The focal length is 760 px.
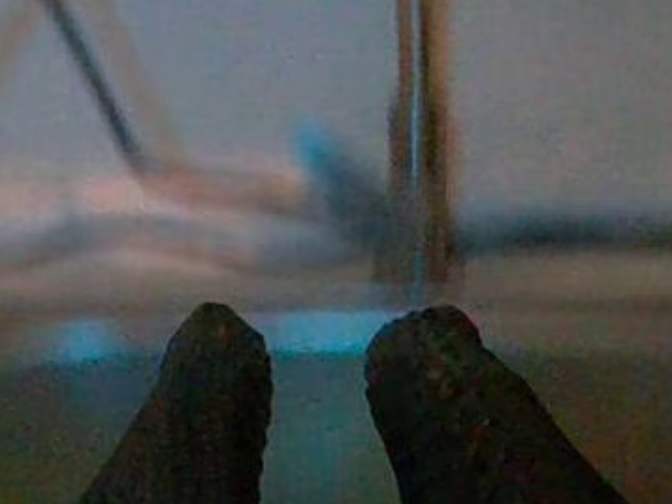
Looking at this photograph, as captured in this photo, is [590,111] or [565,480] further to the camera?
[590,111]

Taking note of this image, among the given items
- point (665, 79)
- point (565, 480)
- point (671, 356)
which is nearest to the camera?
point (565, 480)

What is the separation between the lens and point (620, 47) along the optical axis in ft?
1.241

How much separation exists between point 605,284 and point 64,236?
0.293 m

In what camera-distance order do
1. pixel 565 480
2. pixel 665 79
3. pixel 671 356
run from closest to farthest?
1. pixel 565 480
2. pixel 671 356
3. pixel 665 79

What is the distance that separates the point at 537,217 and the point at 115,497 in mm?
361

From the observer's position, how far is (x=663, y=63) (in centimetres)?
37.8

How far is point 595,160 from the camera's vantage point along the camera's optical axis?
393 millimetres

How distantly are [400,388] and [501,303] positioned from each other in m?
0.266

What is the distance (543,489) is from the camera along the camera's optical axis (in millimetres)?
66

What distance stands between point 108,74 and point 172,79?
36 millimetres

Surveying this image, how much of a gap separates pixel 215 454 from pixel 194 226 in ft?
1.162

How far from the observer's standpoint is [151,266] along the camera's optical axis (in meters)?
0.415

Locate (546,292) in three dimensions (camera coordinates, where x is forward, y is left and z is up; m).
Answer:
(0.353, -0.095, -0.019)

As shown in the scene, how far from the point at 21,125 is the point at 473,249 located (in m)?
0.266

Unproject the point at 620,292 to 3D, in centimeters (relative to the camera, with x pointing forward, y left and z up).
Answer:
(34.7, -12.6, -1.9)

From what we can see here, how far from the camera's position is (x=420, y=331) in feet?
0.315

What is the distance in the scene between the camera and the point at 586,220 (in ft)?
1.316

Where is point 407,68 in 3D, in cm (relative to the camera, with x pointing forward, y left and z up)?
(38.3, -3.4, 9.0)

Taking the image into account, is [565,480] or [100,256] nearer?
[565,480]

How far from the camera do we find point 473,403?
77mm

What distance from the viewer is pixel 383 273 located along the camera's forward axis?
0.378m

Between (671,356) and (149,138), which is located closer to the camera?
(671,356)
